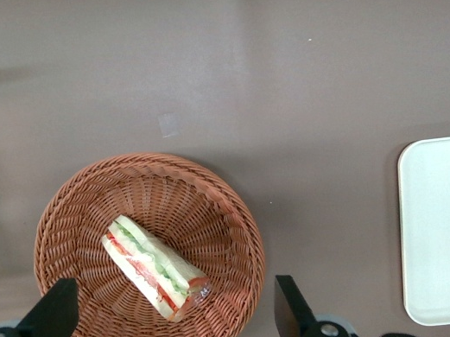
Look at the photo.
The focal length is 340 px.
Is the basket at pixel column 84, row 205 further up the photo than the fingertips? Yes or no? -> Yes.
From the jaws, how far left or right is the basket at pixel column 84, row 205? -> Left by 144 mm.
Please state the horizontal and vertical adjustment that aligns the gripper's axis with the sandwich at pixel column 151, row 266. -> Left by 42 mm, then down by 110 mm.
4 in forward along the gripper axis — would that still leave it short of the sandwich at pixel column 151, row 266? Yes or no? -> Yes.
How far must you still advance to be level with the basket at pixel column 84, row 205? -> About 294 mm.
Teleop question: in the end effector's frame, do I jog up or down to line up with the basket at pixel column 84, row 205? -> Down.
